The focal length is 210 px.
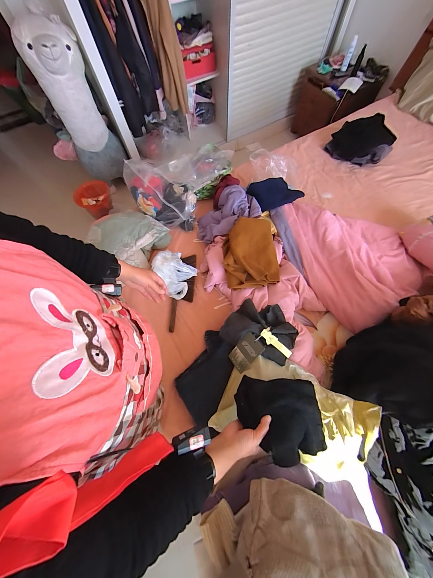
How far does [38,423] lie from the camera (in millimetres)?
175

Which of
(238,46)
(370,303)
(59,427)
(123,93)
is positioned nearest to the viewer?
(59,427)

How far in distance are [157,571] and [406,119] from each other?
310.6 cm

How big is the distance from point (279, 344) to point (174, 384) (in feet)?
1.299

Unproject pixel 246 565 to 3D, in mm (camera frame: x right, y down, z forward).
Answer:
(47, 435, 326)

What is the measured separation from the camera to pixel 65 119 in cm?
118.1

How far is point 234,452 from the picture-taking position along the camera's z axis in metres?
0.417

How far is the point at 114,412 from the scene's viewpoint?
0.267m

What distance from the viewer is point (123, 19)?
1.007 metres

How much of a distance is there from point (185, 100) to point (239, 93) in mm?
486

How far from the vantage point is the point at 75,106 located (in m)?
1.118

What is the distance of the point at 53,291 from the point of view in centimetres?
24.8

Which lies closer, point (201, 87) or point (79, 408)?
point (79, 408)

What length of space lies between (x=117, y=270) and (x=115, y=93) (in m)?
1.312

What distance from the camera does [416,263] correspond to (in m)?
0.882

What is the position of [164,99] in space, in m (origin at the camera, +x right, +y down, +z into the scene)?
(-0.384, -1.390, 1.519)

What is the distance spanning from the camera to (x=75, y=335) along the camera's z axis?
0.819 ft

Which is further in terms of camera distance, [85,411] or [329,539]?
[329,539]

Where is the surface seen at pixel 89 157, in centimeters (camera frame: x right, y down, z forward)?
(-88.4, -91.3, 143.9)

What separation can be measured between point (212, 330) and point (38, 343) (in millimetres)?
665

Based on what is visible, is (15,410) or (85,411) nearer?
(15,410)

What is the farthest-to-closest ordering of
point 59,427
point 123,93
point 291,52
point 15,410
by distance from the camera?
1. point 291,52
2. point 123,93
3. point 59,427
4. point 15,410

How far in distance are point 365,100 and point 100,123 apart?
1921mm
